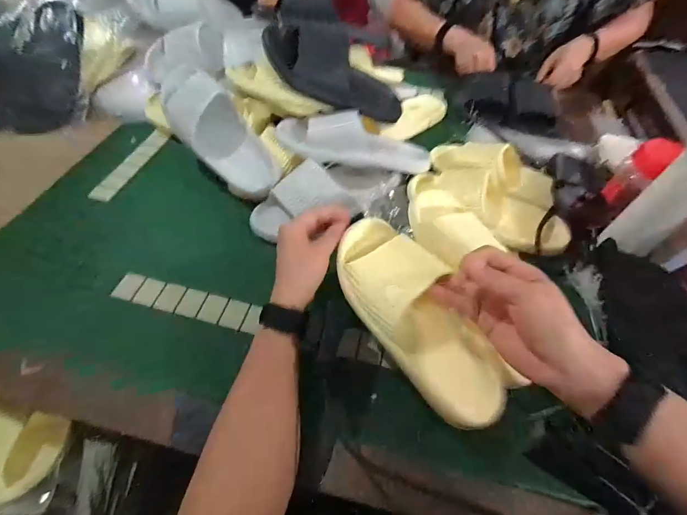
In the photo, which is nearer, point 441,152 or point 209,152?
point 209,152

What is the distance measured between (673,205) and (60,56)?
3.378 feet

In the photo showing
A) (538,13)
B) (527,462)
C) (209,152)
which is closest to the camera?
(527,462)

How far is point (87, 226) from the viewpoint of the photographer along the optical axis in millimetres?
564

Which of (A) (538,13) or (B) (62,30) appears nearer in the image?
(B) (62,30)

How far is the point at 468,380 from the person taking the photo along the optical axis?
376 millimetres

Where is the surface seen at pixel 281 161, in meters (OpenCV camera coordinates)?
(-0.103, -0.162, 0.591)

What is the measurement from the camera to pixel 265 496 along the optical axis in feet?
1.13

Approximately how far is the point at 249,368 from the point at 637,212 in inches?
20.87

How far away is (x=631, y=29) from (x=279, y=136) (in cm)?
87.8

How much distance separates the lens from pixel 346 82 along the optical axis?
23.59 inches

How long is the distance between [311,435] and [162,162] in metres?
0.55

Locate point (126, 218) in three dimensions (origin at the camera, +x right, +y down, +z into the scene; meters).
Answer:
(-0.372, -0.068, 0.607)

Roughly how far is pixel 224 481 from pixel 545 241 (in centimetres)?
53.1

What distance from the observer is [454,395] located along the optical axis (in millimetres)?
372

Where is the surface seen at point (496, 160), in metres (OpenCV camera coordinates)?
(0.253, -0.161, 0.578)

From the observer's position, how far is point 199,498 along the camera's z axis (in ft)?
1.04

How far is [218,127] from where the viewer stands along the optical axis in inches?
22.10

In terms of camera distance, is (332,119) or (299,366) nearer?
(299,366)

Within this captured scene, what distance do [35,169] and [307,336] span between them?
663 millimetres

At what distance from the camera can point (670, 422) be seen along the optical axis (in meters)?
0.27

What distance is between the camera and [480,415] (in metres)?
0.36

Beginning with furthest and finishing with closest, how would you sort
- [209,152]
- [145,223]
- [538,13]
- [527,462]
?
[538,13], [145,223], [209,152], [527,462]
